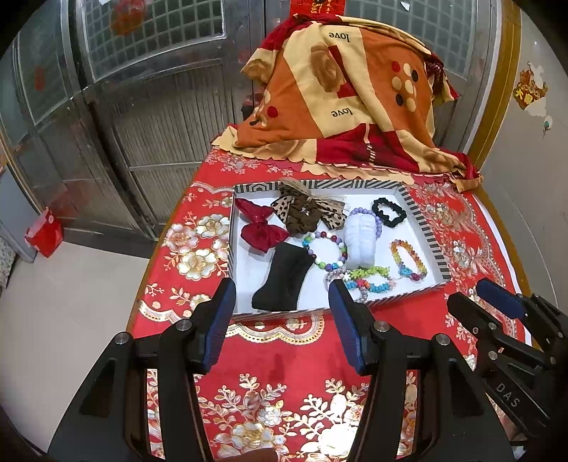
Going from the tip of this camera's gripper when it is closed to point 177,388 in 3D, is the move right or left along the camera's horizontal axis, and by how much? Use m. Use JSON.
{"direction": "left", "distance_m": 0.031}

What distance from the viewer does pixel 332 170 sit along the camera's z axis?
462 millimetres

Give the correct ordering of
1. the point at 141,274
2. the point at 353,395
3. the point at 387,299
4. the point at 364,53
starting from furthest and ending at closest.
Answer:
the point at 141,274, the point at 364,53, the point at 387,299, the point at 353,395

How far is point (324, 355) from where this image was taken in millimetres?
238

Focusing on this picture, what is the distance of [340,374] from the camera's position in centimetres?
22.2

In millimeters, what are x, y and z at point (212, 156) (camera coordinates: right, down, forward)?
(-165, -181, 486)

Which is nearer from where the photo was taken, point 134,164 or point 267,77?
point 267,77

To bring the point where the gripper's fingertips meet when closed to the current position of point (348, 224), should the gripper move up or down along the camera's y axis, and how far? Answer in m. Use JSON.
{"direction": "up", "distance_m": 0.047}

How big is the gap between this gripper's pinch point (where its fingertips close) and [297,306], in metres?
0.161

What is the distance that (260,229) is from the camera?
1.059 ft

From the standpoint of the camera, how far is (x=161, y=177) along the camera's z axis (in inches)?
37.35

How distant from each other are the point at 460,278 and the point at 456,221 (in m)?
0.155

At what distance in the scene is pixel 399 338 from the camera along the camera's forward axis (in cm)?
6.7

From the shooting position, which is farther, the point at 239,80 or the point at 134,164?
the point at 134,164

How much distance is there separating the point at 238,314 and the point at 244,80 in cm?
69.2

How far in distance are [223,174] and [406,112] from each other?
0.518 metres

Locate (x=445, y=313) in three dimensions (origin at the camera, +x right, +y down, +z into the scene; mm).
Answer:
(263, 129, 259)

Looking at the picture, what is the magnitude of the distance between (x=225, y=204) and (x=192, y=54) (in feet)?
1.881

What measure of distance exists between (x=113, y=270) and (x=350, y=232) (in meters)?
1.567

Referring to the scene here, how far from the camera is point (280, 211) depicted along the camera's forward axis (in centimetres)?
37.1

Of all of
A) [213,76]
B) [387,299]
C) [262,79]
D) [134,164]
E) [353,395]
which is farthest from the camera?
[134,164]

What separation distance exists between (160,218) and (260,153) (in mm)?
1004

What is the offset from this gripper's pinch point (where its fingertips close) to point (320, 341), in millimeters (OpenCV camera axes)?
(50, 104, 119)

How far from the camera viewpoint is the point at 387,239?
0.346m

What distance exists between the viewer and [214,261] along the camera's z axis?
1.059 ft

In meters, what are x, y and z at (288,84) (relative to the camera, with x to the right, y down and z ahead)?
(0.018, -0.368, 0.455)

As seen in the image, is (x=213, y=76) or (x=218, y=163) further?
(x=213, y=76)
